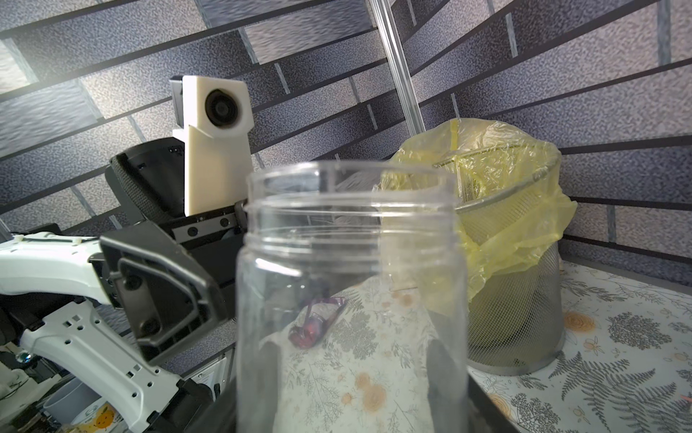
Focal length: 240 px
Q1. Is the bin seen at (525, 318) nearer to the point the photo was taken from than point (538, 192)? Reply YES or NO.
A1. NO.

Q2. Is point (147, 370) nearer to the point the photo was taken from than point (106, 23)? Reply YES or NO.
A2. YES.

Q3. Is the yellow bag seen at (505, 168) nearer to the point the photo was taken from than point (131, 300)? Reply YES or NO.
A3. NO.

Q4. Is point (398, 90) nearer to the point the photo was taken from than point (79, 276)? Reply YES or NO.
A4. NO.

